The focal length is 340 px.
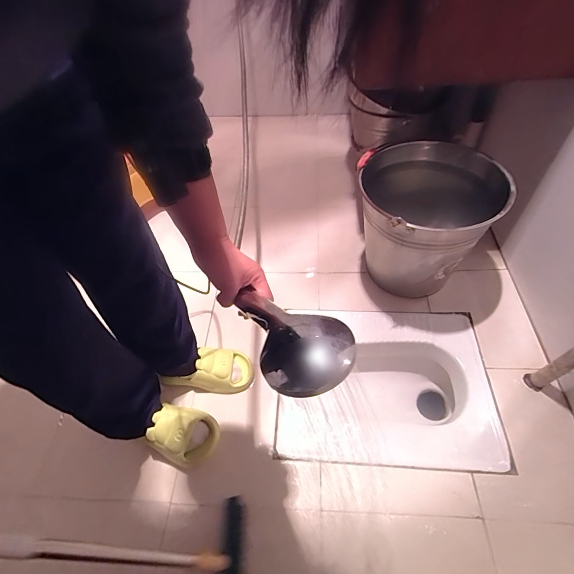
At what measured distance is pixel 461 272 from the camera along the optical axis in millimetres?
1033

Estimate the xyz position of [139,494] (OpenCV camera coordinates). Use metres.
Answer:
(-0.308, 0.434, 0.702)

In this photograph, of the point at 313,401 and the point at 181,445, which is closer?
the point at 181,445

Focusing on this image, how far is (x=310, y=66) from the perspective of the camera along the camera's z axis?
1.553m

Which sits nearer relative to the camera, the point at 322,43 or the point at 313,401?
the point at 313,401

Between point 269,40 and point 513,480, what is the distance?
1.763 metres

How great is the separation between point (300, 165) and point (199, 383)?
3.327 ft

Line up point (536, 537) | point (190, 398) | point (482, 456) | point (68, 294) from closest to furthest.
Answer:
point (68, 294) → point (536, 537) → point (482, 456) → point (190, 398)

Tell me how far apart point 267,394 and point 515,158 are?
903mm

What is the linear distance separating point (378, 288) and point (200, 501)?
27.37 inches

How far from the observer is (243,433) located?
0.763 meters

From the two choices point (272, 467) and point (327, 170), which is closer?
point (272, 467)

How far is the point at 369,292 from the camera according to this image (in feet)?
3.272

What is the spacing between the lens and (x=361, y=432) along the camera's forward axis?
75.0cm

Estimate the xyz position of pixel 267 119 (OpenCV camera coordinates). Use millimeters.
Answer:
(-95, -804, 1611)

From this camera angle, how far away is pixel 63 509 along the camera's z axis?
0.685 metres

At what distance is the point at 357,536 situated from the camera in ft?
2.092

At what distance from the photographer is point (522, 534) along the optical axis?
24.18 inches

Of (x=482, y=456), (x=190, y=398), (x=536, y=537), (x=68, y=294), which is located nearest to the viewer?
(x=68, y=294)

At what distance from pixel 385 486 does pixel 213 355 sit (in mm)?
470

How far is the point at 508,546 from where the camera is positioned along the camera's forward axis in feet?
1.985

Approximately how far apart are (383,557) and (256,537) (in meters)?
0.238

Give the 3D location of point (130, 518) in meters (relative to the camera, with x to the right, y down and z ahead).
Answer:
(-0.315, 0.468, 0.678)
